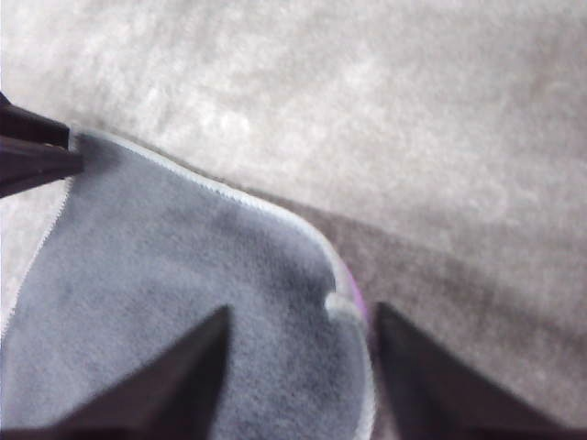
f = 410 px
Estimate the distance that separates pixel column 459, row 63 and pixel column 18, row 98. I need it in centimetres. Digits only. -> 39.0
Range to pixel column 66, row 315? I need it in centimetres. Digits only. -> 24.5
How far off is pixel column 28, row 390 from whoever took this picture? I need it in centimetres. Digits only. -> 24.5
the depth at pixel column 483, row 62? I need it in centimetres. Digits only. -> 14.5
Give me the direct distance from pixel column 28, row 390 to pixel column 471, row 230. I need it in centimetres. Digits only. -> 26.2
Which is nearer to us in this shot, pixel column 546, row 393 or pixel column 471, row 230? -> pixel column 546, row 393
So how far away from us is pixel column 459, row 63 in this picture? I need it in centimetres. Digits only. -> 15.1
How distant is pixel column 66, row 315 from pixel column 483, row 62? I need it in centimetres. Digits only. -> 25.1
